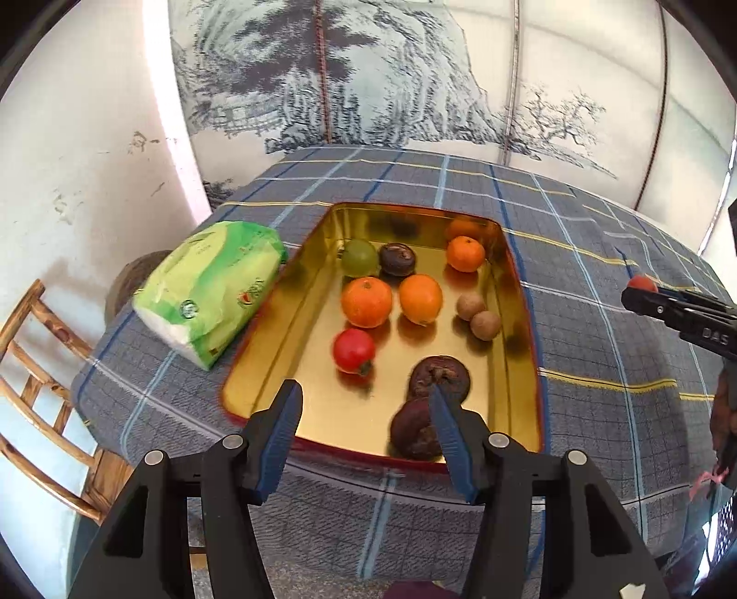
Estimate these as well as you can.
With the dark purple round fruit @ (397, 258) as the reference, is the green plastic packet to its left or right in the image?
Left
For the green plastic packet, the stationary target, which direction must the gold tin tray @ (346, 413) be moved horizontally in the image?
Left
To bring the red tomato @ (354, 350) to the green plastic packet, is the motion to the right or to the left in the image?
Left
Is a finger opening of 7 centimetres too small for the red tomato @ (354, 350)? True or false?
False
